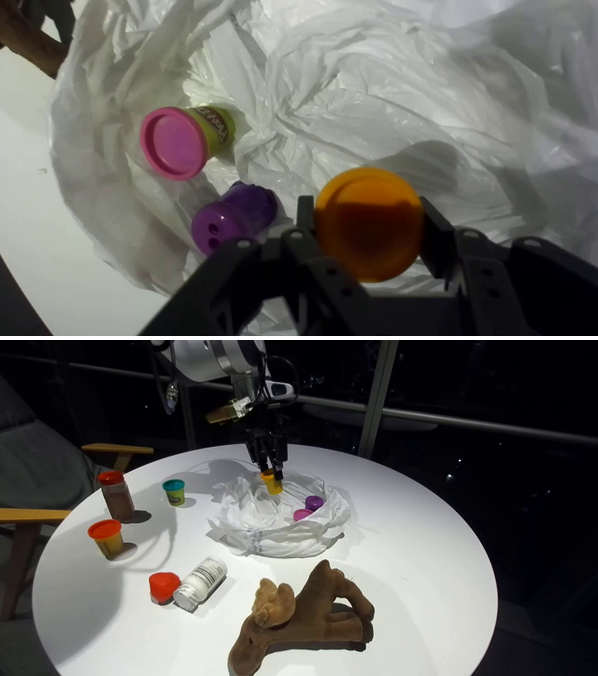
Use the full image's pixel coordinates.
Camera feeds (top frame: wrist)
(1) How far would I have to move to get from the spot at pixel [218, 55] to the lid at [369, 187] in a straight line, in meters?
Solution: Just about 0.15 m.
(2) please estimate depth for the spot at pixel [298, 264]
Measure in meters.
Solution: Depth: 0.10 m.
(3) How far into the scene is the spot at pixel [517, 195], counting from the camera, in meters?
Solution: It's 0.21 m away.
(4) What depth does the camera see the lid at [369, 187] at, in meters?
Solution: Roughly 0.15 m from the viewpoint.
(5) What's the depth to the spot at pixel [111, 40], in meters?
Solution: It's roughly 0.20 m from the lens.
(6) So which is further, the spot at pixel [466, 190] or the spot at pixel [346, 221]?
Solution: Farther: the spot at pixel [466, 190]
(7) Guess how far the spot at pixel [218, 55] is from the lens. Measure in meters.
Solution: It's about 0.24 m away.
